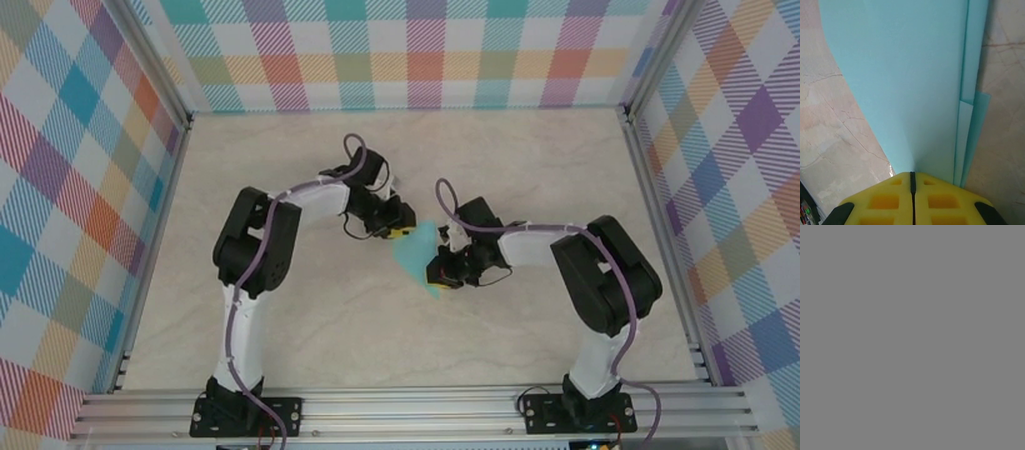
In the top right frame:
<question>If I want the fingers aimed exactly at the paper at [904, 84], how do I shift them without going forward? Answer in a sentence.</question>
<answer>Adjust 0.4 cm left and 4.9 cm up.</answer>
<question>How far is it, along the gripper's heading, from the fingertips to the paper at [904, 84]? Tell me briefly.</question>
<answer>About 0.7 cm along the axis.</answer>
